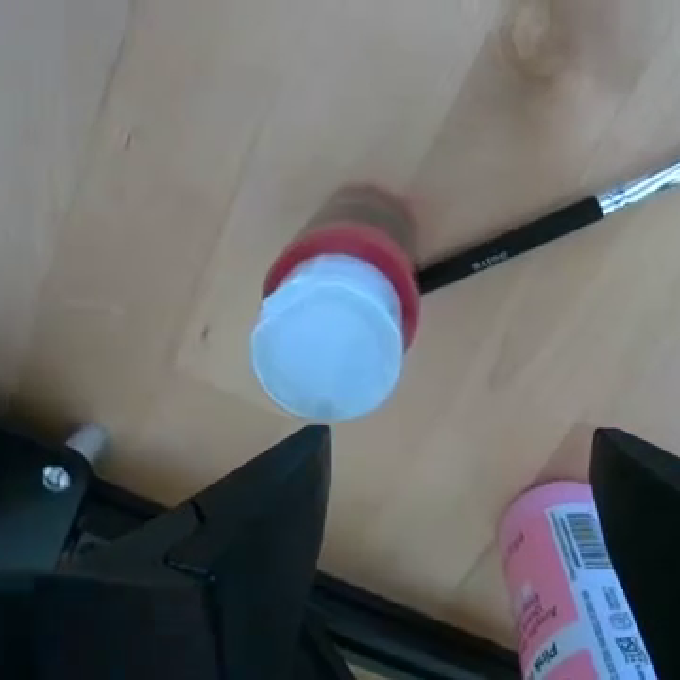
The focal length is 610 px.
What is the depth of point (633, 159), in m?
0.189
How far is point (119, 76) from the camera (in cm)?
18.2
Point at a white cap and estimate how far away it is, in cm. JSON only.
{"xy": [327, 340], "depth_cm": 10.7}
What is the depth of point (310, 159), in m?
0.190
